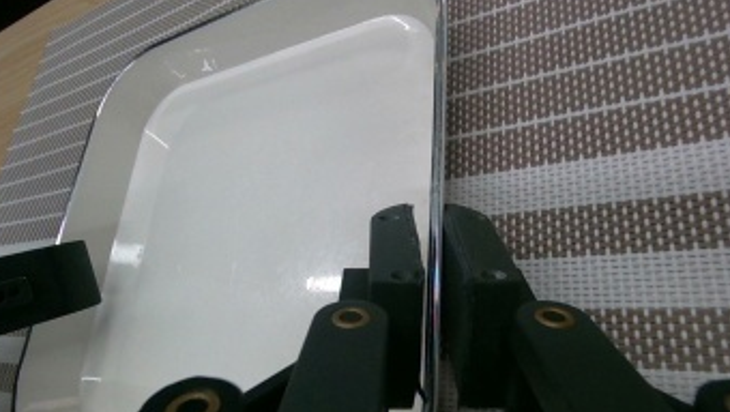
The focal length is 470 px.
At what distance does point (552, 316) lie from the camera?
6.6 centimetres

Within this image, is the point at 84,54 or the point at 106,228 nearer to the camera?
the point at 106,228

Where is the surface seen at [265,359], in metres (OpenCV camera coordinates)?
(-0.026, 0.040, 0.121)

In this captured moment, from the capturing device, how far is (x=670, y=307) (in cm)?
8.6

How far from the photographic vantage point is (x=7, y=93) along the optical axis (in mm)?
329

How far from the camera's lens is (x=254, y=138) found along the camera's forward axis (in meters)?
0.168

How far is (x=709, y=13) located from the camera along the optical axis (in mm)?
100

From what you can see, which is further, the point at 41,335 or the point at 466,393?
the point at 41,335

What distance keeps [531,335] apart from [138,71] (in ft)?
0.629

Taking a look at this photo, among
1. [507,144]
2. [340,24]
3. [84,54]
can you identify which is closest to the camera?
[507,144]

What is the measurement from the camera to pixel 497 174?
0.377 feet

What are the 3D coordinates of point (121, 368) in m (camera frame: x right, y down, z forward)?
(-0.085, 0.057, 0.165)

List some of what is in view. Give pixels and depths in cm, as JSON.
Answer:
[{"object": "tray", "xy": [258, 198], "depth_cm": 15.6}]

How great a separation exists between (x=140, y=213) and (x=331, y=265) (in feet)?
0.345

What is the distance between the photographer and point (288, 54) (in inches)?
6.83

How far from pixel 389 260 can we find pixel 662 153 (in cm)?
6.6

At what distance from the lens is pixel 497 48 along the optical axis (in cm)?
12.8

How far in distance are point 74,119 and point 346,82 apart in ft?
0.604
